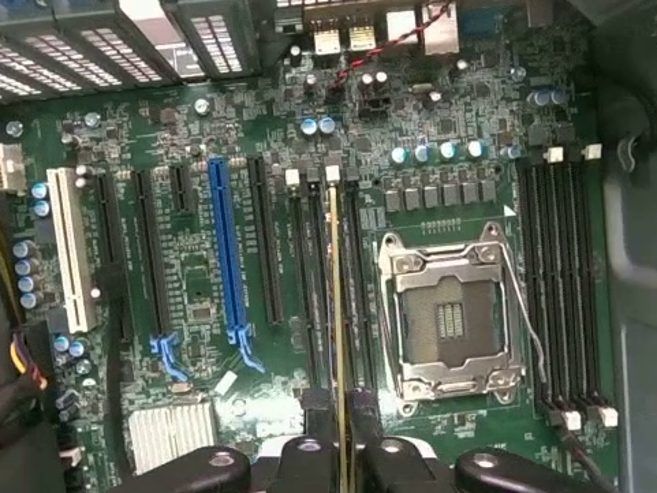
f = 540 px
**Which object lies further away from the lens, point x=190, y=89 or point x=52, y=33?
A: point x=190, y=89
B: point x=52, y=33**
A: point x=190, y=89

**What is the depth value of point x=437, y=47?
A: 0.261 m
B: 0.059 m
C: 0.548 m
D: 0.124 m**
A: 0.261 m

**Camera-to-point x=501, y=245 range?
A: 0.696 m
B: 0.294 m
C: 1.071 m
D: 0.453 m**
B: 0.294 m

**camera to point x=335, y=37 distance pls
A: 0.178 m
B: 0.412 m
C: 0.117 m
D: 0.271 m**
D: 0.271 m

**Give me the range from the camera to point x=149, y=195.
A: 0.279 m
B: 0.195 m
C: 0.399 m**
A: 0.279 m

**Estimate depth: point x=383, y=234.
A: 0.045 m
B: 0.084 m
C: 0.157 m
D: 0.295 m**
D: 0.295 m

